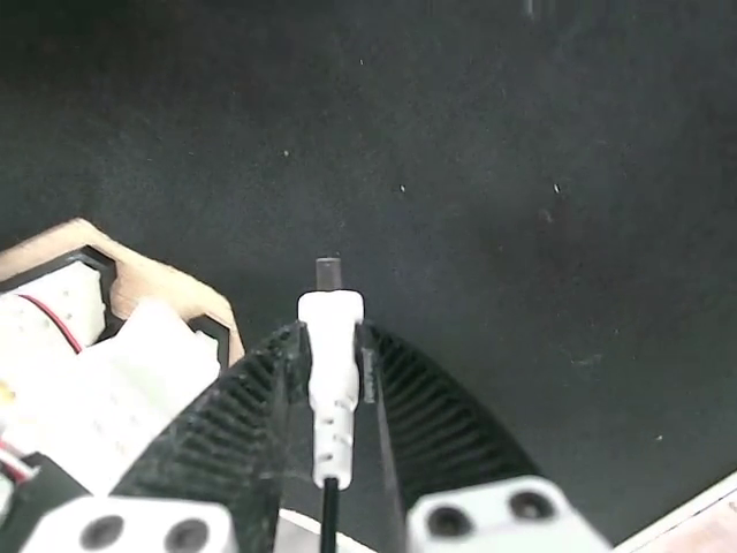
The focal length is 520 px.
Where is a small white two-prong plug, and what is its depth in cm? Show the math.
Pixel: (331, 312)
Endpoints: (331, 292), (331, 476)
Apparent size = 476 - 292 = 184 px
Actual size: about 4.6 cm
Distance = focal length * actual size / apparent size = 520 * 4.6 / 184 = 13.0 cm
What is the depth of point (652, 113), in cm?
18.8
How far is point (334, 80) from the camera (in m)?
0.181
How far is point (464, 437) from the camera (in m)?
0.092
